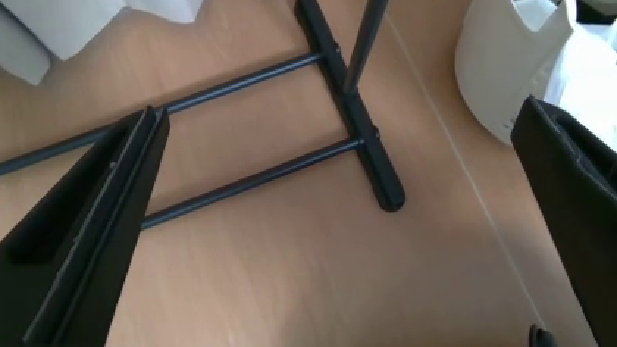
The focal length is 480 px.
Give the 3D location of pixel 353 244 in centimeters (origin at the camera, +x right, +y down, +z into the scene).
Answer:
(7.2, 11.1, 77.5)

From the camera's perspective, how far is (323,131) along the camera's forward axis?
2.687ft

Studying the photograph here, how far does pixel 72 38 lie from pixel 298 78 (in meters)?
0.377

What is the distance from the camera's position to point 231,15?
86.4cm

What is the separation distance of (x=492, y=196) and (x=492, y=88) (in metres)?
0.197

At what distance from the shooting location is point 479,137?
83.2 cm

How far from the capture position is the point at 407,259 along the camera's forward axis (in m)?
0.774

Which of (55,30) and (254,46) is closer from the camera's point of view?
(55,30)

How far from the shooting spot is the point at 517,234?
2.600 ft

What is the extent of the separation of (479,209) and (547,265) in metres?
0.134

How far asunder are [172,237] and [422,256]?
394 millimetres

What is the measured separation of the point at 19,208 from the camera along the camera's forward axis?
2.511 ft

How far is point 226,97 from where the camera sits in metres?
0.828

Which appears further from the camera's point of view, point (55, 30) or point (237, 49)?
point (237, 49)

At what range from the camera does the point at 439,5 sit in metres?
0.895

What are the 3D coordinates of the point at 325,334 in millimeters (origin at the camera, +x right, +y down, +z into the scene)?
(26, 239, 738)

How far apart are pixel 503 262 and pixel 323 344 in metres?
0.312

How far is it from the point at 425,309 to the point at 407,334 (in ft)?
0.152

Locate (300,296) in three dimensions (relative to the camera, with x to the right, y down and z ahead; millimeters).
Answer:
(-11, 186, 751)

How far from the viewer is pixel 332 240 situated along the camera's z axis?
774 millimetres
